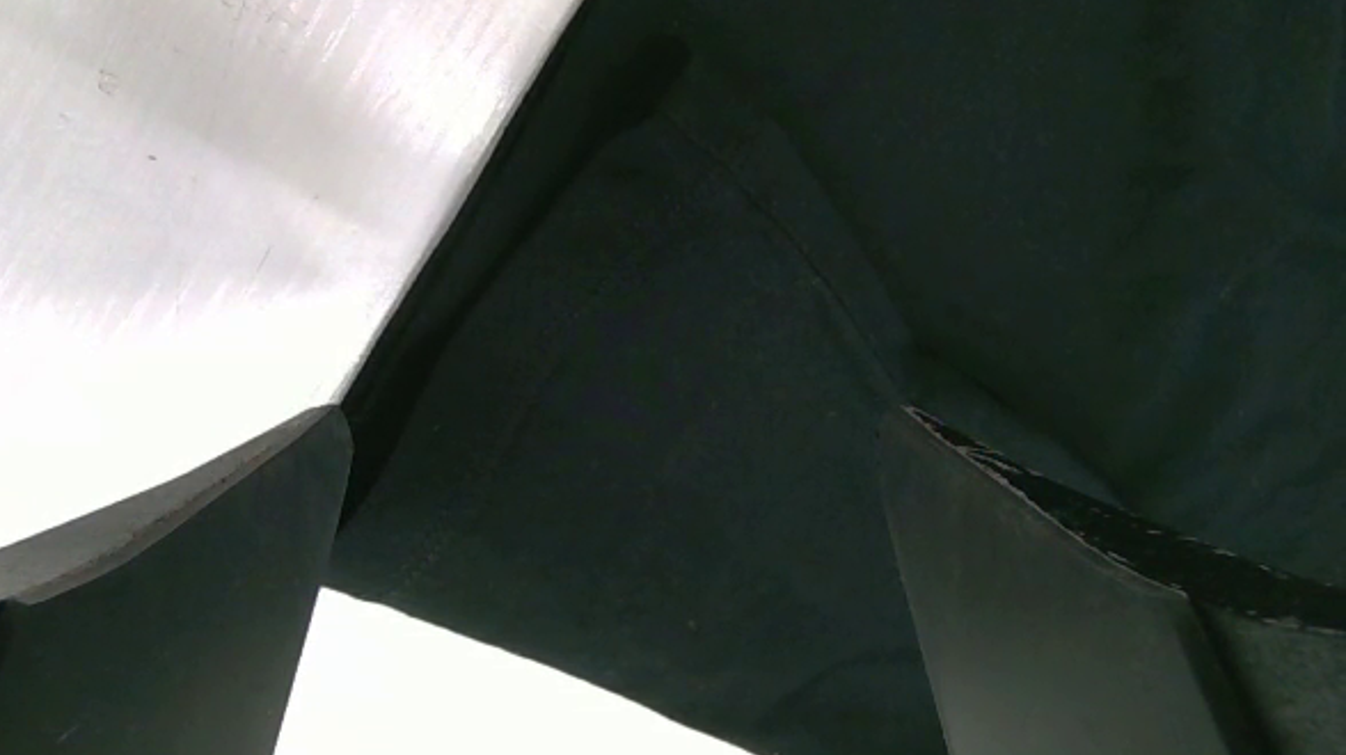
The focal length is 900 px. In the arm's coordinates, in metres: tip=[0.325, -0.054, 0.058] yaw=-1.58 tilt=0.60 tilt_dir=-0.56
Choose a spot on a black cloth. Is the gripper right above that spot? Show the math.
Black cloth: at (1022, 1)
Where the gripper would land: (536, 321)
Gap right in the image ≈ 0.111 m
Gap up in the image ≈ 0.064 m
Image right, in the arm's axes = (cos(yaw), sin(yaw)) = (cos(-1.58), sin(-1.58)) = (-0.009, -1.000)
Image up, in the arm's axes = (-sin(yaw), cos(yaw)) = (1.000, -0.009)
Move = gap right · image right + gap up · image up = 0.111 · (-0.009, -1.000) + 0.064 · (1.000, -0.009) = (0.063, -0.112) m
Goal = tip + move = (0.325, -0.054) + (0.063, -0.112) = (0.388, -0.166) m
Distance to move = √(0.063² + (-0.112)²) = 0.129 m
Lined up (within 0.02 m)? 0.129 ≥ 0.02, so no
